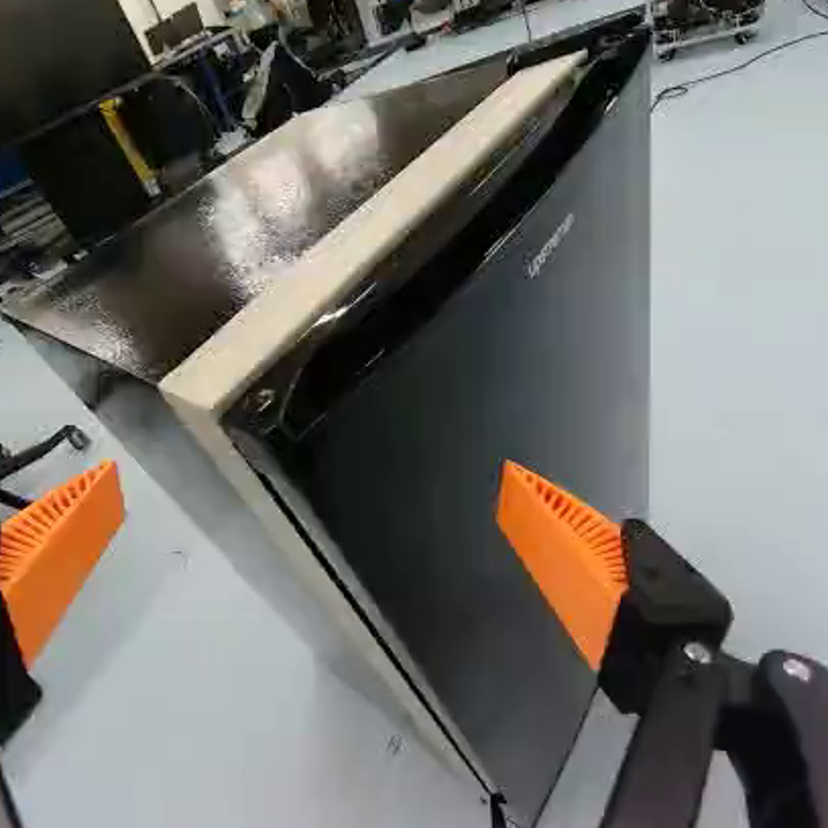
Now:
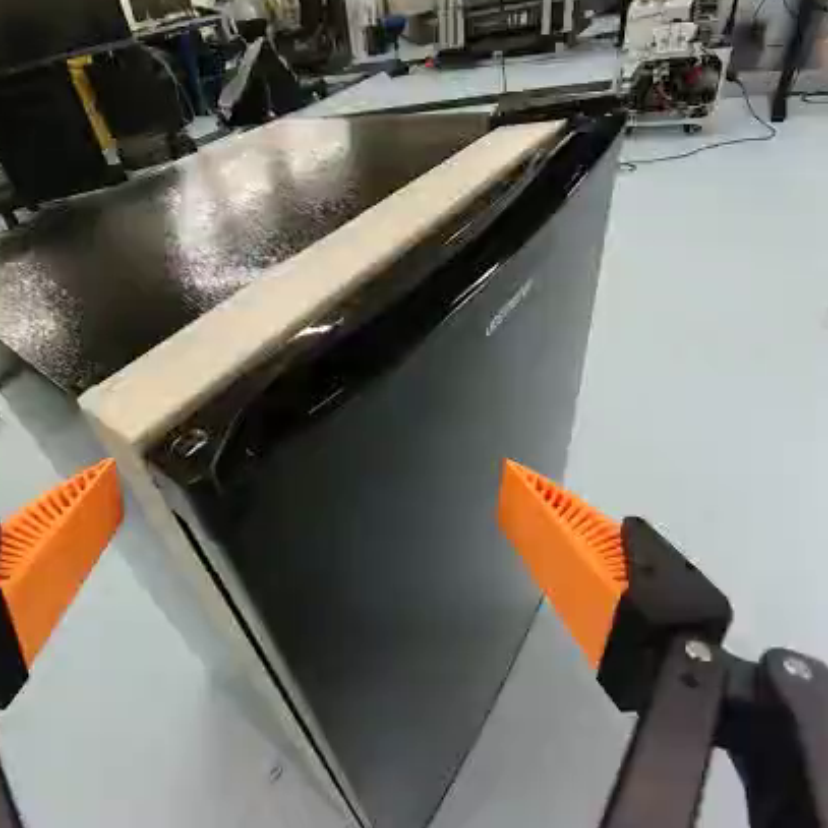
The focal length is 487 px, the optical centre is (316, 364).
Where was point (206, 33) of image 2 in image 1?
[220, 51]
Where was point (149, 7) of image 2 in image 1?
[165, 37]
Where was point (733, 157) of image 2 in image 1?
[794, 59]
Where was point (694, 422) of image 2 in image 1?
[793, 348]
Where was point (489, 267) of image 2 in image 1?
[524, 206]
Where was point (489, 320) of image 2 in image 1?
[531, 260]
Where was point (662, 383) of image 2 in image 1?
[750, 312]
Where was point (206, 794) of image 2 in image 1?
[329, 769]
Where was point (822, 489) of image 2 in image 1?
out of view
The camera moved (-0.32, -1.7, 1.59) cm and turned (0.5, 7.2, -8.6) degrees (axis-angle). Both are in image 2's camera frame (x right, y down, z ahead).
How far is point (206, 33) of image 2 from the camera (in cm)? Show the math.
Same point in image 1: (220, 51)
Lens distortion: small
Corrected for the turn = (220, 51) rotated by (-0.5, -7.2, 8.6) degrees = (205, 33)
Disparity in x = 205 − 206 = -1 px, too small to triangulate
Depth by eye ≈ 580.9 cm
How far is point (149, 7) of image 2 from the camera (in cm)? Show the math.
Same point in image 1: (165, 37)
Lens distortion: small
Corrected for the turn = (165, 37) rotated by (-0.5, -7.2, 8.6) degrees = (150, 5)
Disparity in y = 5 − 7 = -2 px, too small to triangulate
Depth by eye ≈ 544.5 cm
